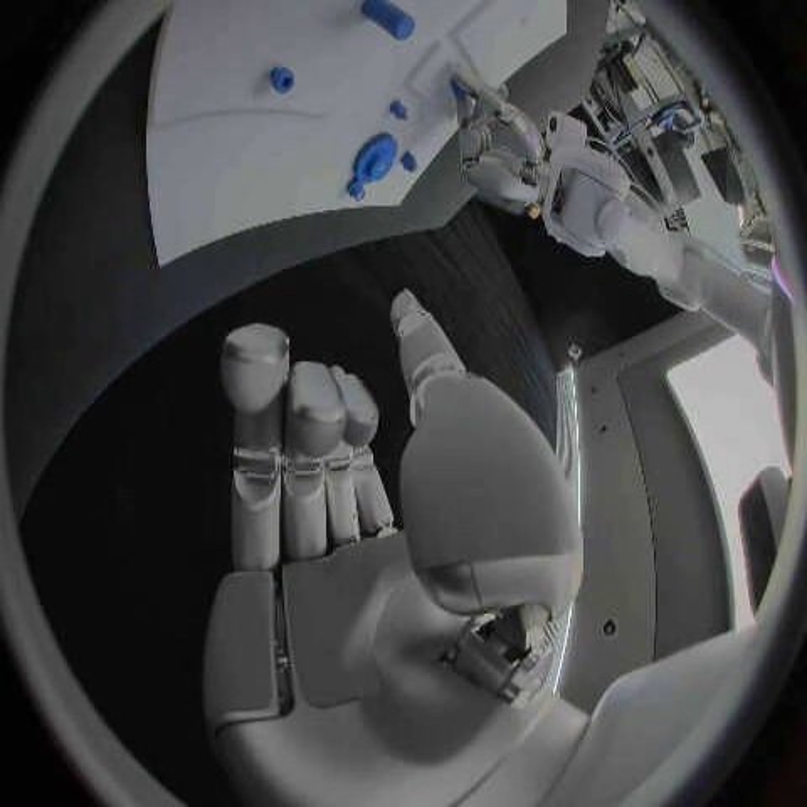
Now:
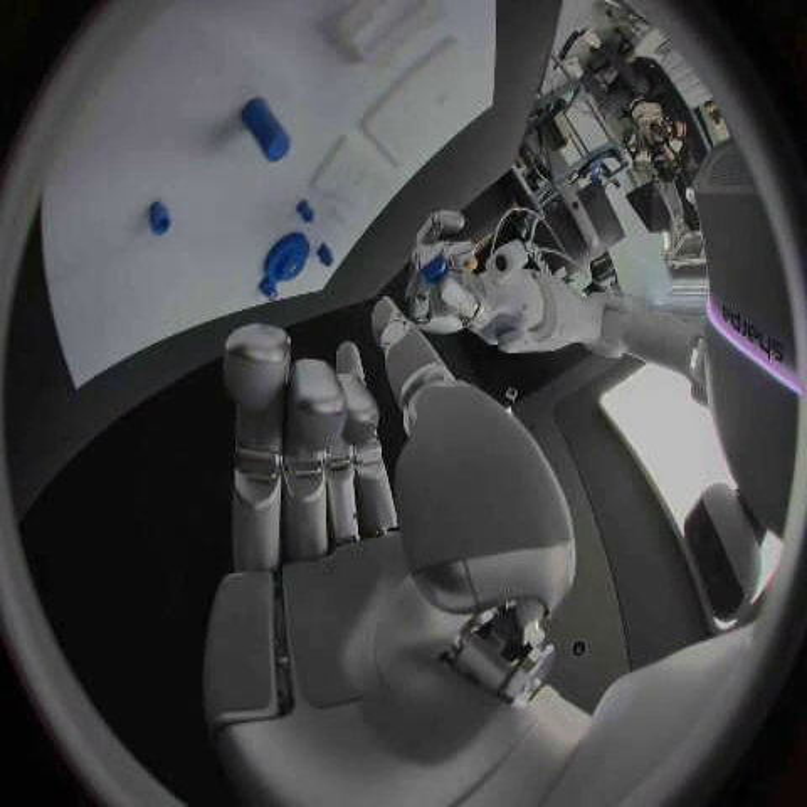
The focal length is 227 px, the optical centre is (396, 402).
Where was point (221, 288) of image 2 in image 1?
[313, 179]
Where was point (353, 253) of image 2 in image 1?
[434, 164]
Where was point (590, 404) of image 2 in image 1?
[656, 376]
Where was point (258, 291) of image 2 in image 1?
[345, 191]
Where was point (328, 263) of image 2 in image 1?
[411, 170]
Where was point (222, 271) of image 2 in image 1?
[317, 160]
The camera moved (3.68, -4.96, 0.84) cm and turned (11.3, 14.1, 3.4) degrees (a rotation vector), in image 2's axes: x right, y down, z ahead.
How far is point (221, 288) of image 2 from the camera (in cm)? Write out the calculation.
Match in image 1: (313, 179)
Lens distortion: too large to triangulate
Estimated depth ≈ 18.0 cm
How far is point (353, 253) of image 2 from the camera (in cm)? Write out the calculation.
Match in image 1: (434, 164)
Lens distortion: too large to triangulate
Estimated depth ≈ 38.0 cm
